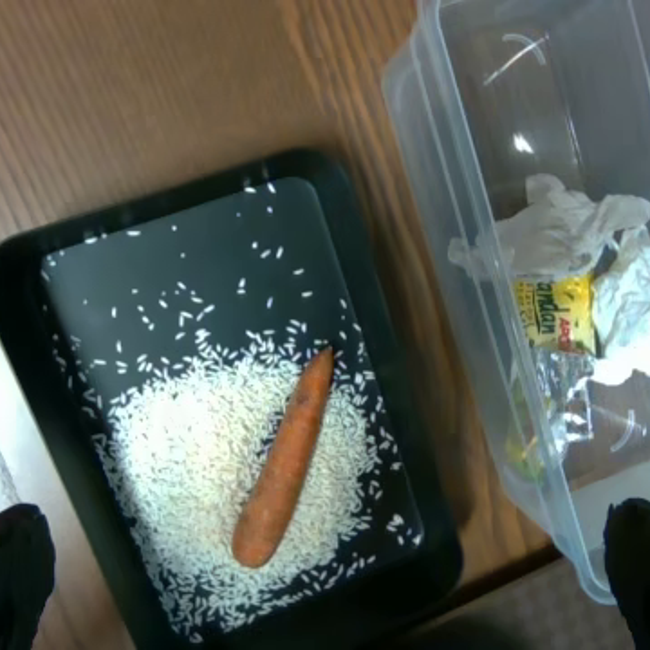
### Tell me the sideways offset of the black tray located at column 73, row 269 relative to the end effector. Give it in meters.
0.136 m to the left.

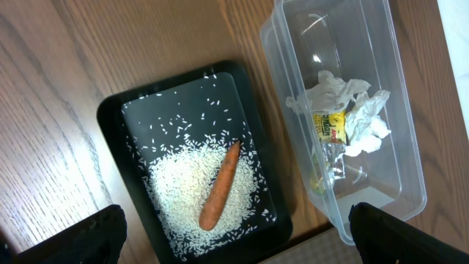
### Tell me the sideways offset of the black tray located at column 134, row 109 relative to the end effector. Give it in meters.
0.136 m to the left.

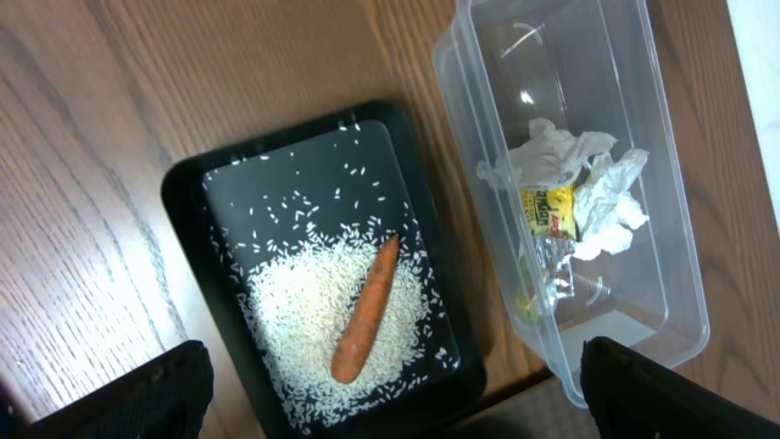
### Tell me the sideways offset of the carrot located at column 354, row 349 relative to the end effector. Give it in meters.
0.031 m to the left.

